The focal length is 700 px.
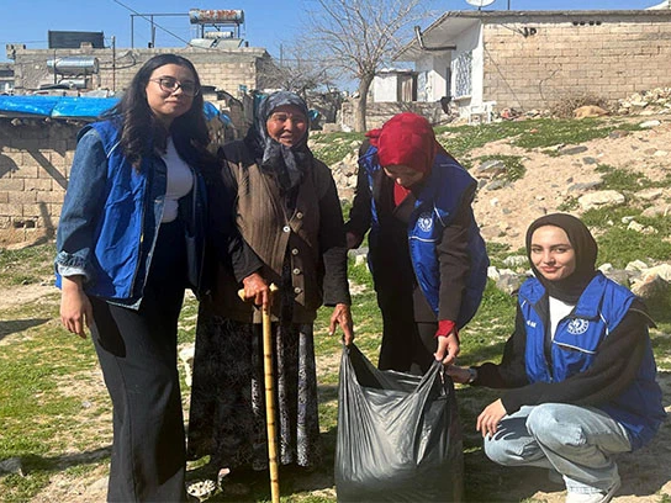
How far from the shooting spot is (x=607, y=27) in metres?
18.6

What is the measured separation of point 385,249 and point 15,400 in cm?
301

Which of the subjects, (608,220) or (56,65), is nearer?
(608,220)

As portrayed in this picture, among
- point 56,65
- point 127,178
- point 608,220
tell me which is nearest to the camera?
point 127,178

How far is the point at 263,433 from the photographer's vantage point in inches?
115

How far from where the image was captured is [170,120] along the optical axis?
102 inches

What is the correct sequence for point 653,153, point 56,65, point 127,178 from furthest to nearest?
point 56,65 → point 653,153 → point 127,178

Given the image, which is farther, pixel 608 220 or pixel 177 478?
pixel 608 220

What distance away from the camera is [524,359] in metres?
2.85

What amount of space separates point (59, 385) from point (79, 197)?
2.98 m

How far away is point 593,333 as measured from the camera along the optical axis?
257cm

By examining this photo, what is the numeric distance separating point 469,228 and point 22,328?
214 inches

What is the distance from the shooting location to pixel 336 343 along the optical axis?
18.5ft

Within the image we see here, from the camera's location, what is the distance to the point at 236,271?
9.05 ft

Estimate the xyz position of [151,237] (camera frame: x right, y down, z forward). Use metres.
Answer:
(-0.65, -0.05, 2.46)

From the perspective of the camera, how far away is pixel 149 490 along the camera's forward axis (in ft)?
8.42

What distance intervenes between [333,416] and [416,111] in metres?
20.7

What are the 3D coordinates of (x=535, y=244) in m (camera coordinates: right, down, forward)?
(0.77, -0.03, 2.67)

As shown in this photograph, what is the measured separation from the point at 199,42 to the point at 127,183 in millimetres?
27452

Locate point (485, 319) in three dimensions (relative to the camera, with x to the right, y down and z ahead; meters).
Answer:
(1.27, 0.58, 5.94)

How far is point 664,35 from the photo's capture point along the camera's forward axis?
60.7 feet

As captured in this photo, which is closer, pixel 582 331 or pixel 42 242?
pixel 582 331

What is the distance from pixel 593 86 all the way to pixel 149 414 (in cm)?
1870
